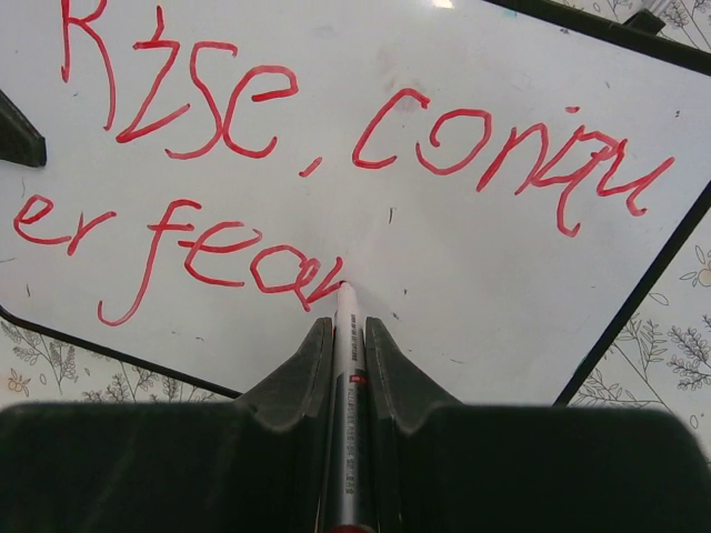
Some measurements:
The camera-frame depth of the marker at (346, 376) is 0.110 m.
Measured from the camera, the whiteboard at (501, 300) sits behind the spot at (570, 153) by 0.027 m.
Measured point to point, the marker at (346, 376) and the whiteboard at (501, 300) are 0.094 m apart.
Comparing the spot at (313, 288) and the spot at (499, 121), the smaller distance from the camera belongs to the spot at (499, 121).
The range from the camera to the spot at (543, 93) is 0.145 m.
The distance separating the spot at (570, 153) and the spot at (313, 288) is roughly 0.112 m.
